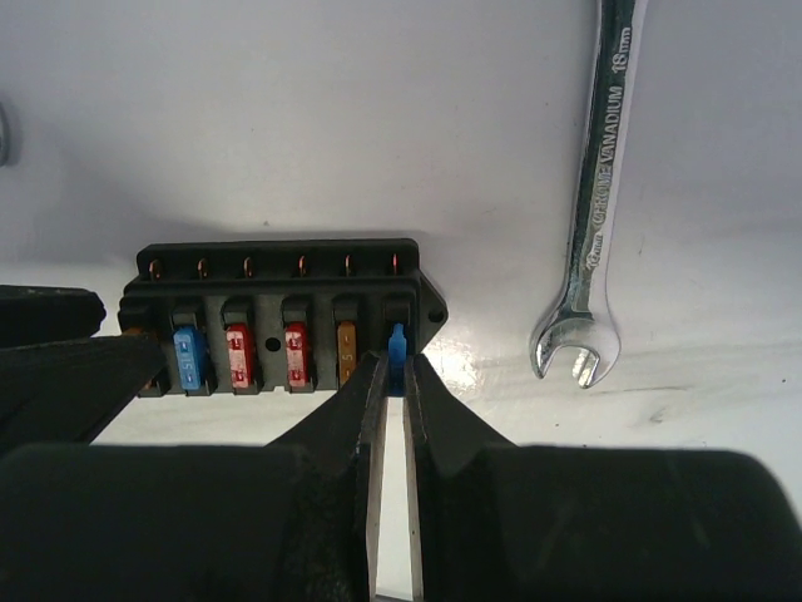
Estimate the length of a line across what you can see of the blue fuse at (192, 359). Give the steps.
Real size ~ 2.0 cm
Opposite edges: (187, 326), (197, 389)
Apparent size = sqrt((197 - 187)**2 + (389 - 326)**2) = 64 px
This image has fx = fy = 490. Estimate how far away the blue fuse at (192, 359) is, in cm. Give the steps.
Distance = focal length * real size / apparent size = 490 * 2.0 / 64 = 15.3 cm
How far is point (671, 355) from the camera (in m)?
0.194
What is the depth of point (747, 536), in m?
0.030
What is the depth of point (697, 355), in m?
0.195
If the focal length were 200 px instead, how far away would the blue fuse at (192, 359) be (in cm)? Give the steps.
Distance = focal length * real size / apparent size = 200 * 2.0 / 64 = 6.2 cm
